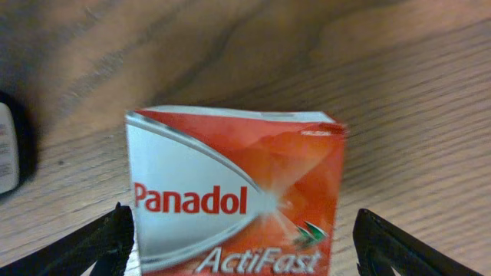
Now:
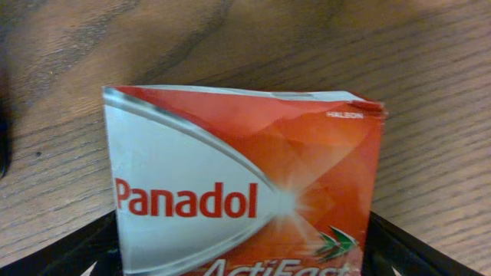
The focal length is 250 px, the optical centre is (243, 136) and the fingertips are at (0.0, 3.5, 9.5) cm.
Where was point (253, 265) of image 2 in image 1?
[243, 252]
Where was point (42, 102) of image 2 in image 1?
[67, 119]
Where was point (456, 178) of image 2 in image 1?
[415, 184]
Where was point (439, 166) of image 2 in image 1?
[402, 174]
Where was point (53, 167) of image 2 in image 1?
[73, 174]
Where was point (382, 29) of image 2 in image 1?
[350, 61]
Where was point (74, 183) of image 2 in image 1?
[90, 188]
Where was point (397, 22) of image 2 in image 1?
[363, 56]
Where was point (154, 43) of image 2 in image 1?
[163, 70]
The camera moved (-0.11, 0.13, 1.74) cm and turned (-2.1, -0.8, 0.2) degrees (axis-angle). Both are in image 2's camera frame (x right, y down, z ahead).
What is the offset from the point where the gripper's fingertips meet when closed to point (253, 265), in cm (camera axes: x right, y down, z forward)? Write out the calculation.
Match in image 1: (243, 252)
Lens distortion: small
Corrected for the turn = (243, 252) rotated by (2.1, 0.8, -0.2) degrees = (247, 241)
Parallax in y = 241 - 265 = -24 px
Pixels from centre = 241 - 136 = 105 px
Depth = (focal length · move down - pixels from centre · move ahead) / parallax = (250 · 0.13 - 105 · 1.74) / (-24) = (32.5 - 182.7) / (-24) = -150.2 / (-24) = 6.3 cm
Right of the camera = (x - centre x) · depth / focal length = (253 - 243) · 6.3 / 250 = 0.3 cm
Down from the camera = (y - centre y) · depth / focal length = (265 - 136) · 6.3 / 250 = 3.3 cm
Offset = (right, down, depth) - fingertips = (0.3, 3.3, 6.3) - (0.0, 3.5, 9.5) = (0.3, -0.2, -3.2) cm
Between the fingers? maybe
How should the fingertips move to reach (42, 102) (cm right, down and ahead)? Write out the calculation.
Match in image 1: (67, 119)
Lens distortion: small
Corrected for the turn = (67, 119) rotated by (2.1, 0.8, -0.2) degrees = (72, 111)
Parallax in x = 72 - 42 = 30 px
Pixels from centre = 72 - 243 = -171 px
Depth = (focal length · move right - pixels from centre · move ahead) / parallax = (250 · (-0.11) - (-171) · 1.74) / 30 = (-27.5 - (-297.54)) / 30 = 270.04 / 30 = 9.0 cm
Right of the camera = (x - centre x) · depth / focal length = (42 - 243) · 9.0 / 250 = -7.2 cm
Down from the camera = (y - centre y) · depth / focal length = (102 - 136) · 9.0 / 250 = -1.2 cm
Offset = (right, down, depth) - fingertips = (-7.2, -1.2, 9.0) - (0.0, 3.5, 9.5) = (-7.2, -4.7, -0.5) cm
Between the fingers? no
